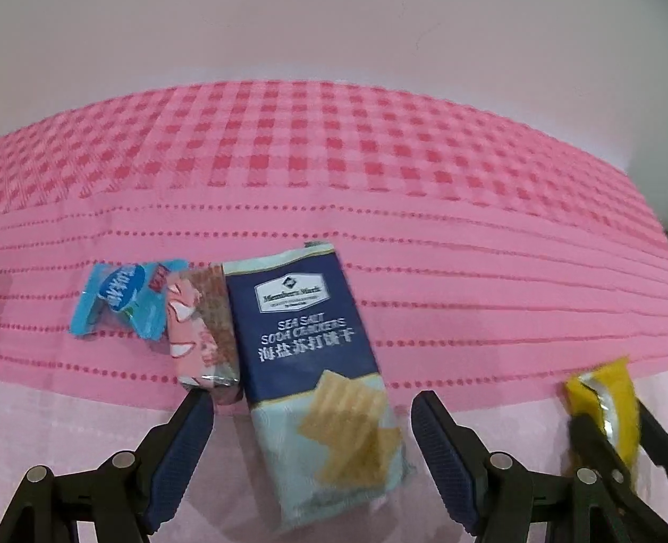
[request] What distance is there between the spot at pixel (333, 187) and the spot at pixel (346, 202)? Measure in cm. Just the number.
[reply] 1.5
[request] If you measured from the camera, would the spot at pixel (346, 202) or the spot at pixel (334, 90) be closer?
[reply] spot at pixel (346, 202)
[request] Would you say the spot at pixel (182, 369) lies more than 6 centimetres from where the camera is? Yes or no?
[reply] yes
